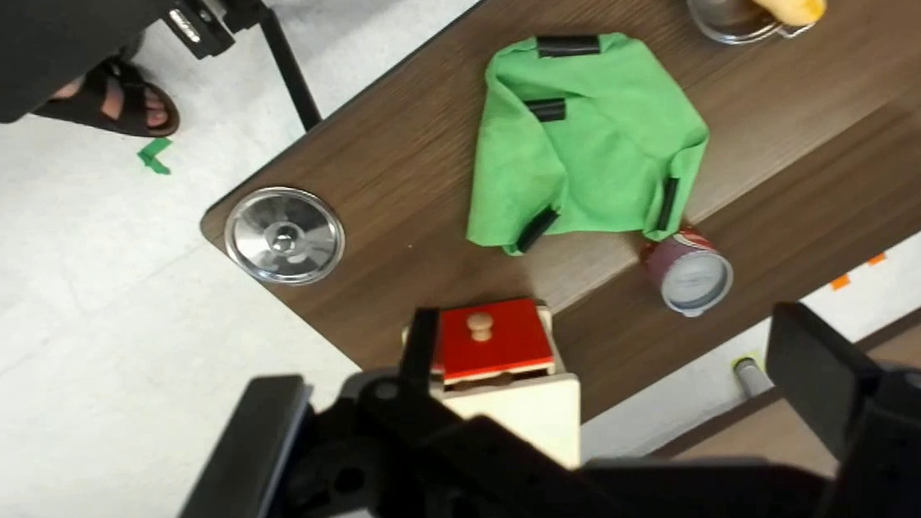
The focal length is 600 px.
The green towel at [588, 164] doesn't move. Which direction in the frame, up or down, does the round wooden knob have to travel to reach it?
up
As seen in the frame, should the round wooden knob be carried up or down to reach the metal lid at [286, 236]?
up
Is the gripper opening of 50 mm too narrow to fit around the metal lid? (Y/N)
Y.
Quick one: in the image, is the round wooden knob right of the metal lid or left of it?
right
